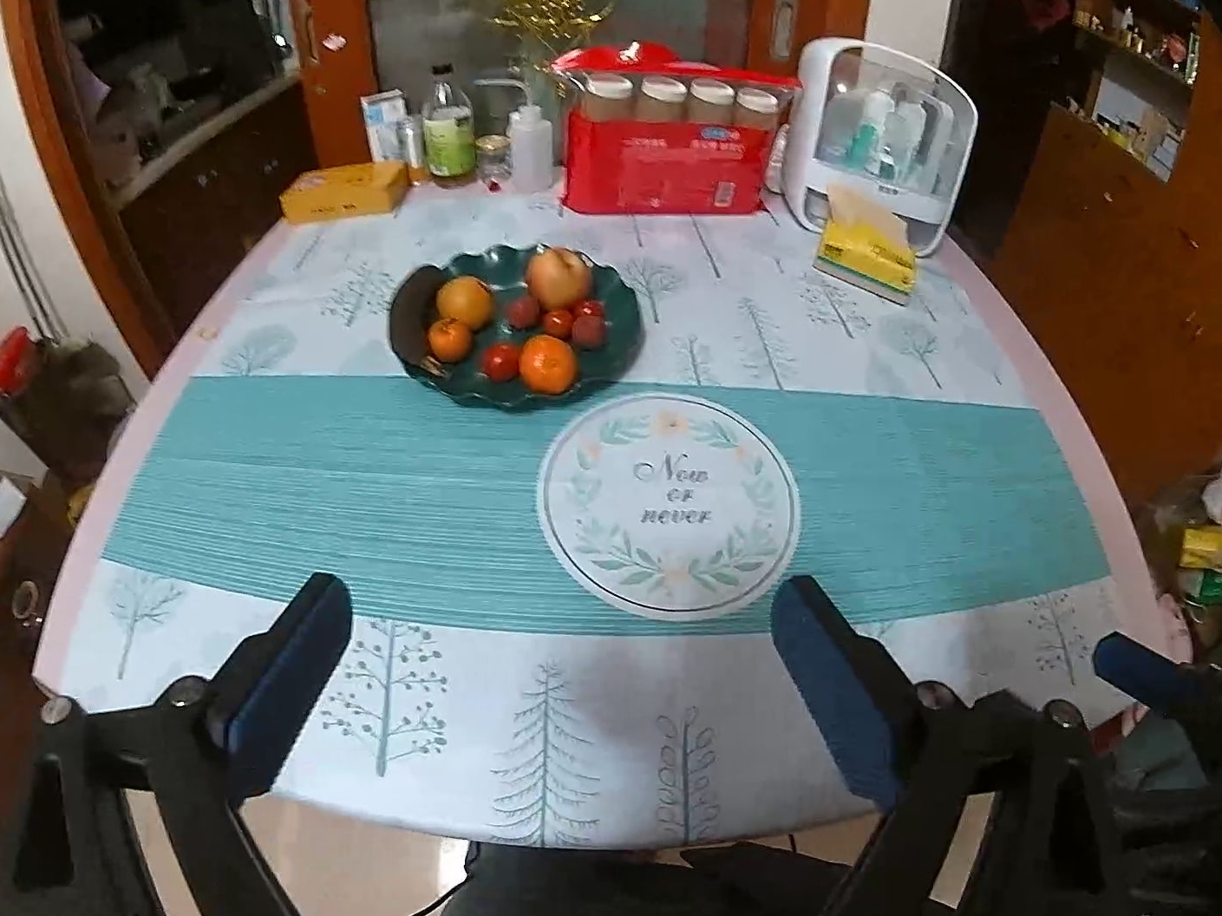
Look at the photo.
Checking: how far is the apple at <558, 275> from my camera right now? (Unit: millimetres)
483 mm
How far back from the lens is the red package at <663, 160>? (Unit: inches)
23.8 in
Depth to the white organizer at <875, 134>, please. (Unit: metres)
0.585 m
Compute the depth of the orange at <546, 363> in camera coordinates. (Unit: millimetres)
419 mm
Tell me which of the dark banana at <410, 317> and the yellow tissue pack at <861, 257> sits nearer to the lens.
the dark banana
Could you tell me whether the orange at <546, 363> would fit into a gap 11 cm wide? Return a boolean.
true
